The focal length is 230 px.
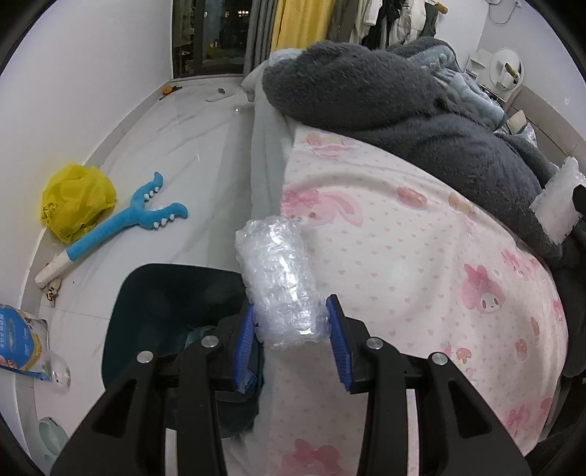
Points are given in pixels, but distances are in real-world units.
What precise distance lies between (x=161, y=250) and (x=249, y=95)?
1.043 m

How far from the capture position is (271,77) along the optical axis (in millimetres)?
241

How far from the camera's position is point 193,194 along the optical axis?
2.457 ft

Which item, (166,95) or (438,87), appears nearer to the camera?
(438,87)

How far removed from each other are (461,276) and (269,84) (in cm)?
30.7

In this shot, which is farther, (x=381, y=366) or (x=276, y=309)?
(x=276, y=309)

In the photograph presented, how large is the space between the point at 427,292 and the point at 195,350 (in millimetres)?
135

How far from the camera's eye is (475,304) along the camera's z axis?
122 millimetres

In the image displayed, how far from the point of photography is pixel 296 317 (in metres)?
0.098

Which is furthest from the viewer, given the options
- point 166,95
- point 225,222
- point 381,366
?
point 166,95

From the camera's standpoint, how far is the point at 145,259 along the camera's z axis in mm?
578

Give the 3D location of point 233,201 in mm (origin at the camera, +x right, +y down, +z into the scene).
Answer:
(-201, -143, 749)

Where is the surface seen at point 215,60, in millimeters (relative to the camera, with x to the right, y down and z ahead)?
(-718, -1730, 1528)

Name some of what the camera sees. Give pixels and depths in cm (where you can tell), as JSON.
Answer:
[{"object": "blue toy stick", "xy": [116, 225], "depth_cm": 58.2}, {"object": "yellow bag", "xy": [73, 201]}, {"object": "dark bin", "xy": [165, 304], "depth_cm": 35.7}, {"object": "pink cartoon-print sheet", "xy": [421, 256], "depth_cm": 14.3}, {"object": "blue packet", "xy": [18, 341]}, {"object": "heaped dark grey blanket", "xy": [385, 92], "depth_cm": 18.0}]

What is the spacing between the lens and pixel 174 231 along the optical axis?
2.123ft

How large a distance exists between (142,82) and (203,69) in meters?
0.773

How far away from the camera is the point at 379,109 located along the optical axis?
0.194 m

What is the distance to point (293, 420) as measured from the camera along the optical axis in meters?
0.117
